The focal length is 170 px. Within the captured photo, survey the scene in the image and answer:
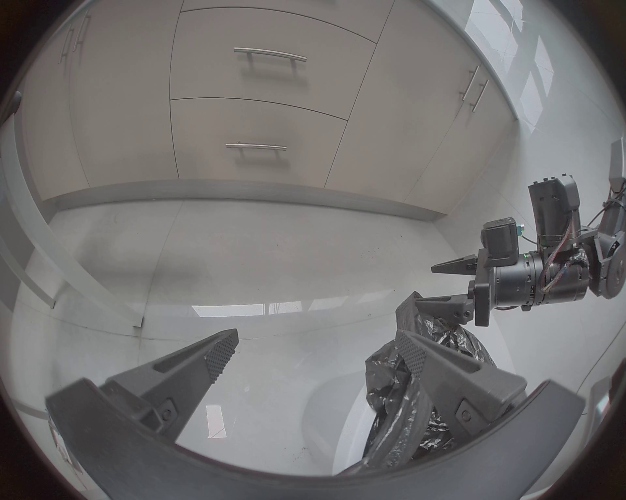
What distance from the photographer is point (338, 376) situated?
29.8 centimetres

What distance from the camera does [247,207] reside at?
551 millimetres

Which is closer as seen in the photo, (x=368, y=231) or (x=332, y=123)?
(x=332, y=123)

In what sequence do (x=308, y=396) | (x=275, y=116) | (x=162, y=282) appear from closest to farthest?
(x=308, y=396) < (x=162, y=282) < (x=275, y=116)

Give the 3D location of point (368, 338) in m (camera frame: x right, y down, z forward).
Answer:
(0.133, 0.213, 0.371)

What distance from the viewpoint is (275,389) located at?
0.26 m

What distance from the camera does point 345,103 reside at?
0.34 m

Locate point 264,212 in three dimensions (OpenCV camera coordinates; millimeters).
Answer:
(-166, -129, 557)

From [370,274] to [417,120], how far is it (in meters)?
0.51

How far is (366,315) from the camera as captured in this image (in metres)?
0.41

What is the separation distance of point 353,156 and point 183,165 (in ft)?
1.63

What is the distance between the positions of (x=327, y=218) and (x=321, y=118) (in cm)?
34.3

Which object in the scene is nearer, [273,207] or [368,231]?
[273,207]

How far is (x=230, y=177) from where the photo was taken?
0.44m

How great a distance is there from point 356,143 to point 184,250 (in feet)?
1.86

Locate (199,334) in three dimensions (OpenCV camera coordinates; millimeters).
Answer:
(-228, 170, 277)

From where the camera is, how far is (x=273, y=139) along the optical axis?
1.265 ft

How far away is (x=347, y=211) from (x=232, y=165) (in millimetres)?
476

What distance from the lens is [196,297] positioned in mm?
321

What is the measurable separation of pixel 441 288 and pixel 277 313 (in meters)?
0.63

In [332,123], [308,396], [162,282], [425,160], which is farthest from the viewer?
[425,160]

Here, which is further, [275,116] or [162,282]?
[275,116]

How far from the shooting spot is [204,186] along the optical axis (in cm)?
48.4
